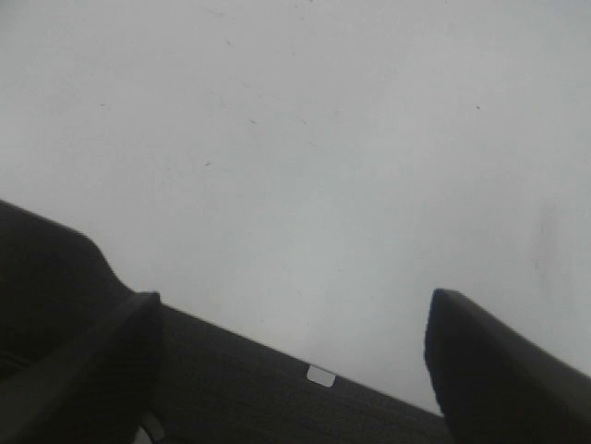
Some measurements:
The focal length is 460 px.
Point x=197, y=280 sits 34.6 cm from the camera.
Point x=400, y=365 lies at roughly 34.3 cm from the camera.
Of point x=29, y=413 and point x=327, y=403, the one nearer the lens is point x=29, y=413.
